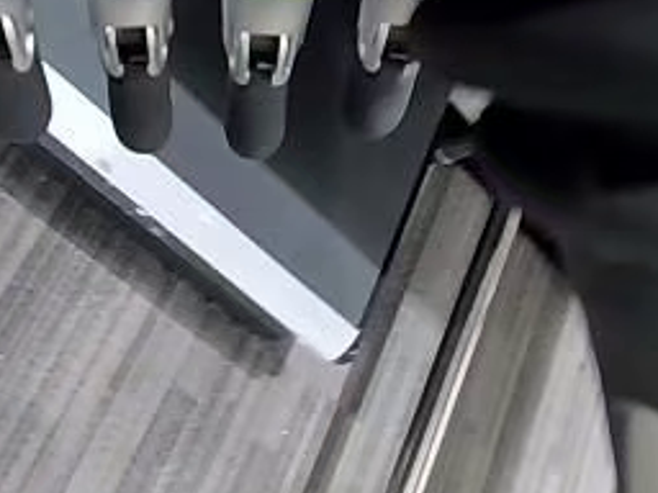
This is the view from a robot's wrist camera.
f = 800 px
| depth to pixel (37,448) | 25.7 inches |
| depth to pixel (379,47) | 5.2 inches |
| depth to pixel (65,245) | 27.8 inches |
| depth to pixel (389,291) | 38.4 inches |
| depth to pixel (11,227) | 26.6 inches |
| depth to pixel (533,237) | 47.0 inches |
